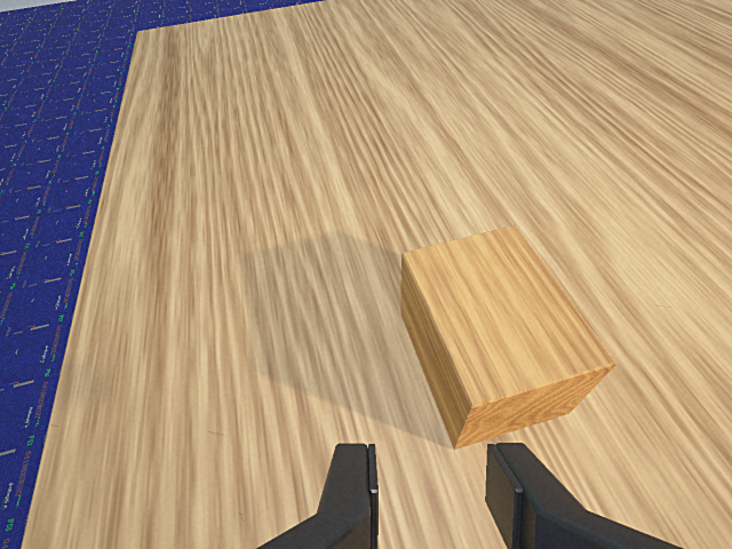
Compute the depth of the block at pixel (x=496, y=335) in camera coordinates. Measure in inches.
From the viewpoint of this photo, the block at pixel (x=496, y=335) is 6.0 inches away.

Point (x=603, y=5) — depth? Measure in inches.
From the viewpoint of this photo, point (x=603, y=5) is 18.2 inches away.

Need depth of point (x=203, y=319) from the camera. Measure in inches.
The range from the camera to point (x=203, y=319) is 8.9 inches.

